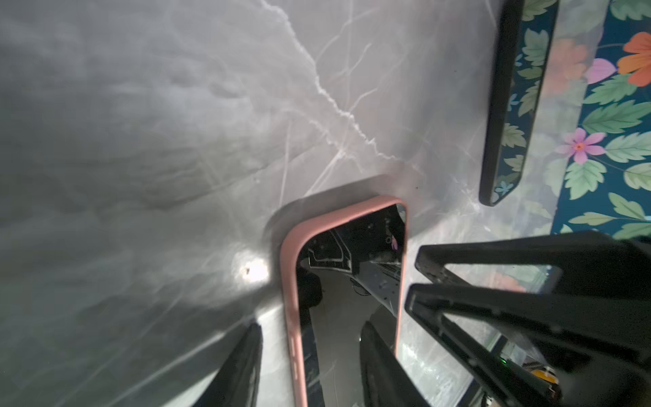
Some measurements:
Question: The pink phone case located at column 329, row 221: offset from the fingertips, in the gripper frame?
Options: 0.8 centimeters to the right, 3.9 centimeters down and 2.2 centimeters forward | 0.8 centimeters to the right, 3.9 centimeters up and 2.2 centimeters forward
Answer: 0.8 centimeters to the right, 3.9 centimeters up and 2.2 centimeters forward

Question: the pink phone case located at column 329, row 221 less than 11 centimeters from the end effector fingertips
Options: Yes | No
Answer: Yes

